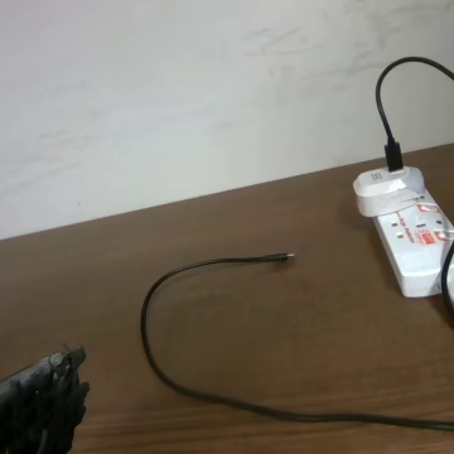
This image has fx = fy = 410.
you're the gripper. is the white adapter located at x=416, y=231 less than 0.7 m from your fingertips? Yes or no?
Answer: yes
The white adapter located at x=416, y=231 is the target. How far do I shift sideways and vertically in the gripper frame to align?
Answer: right 0.127 m and down 0.091 m
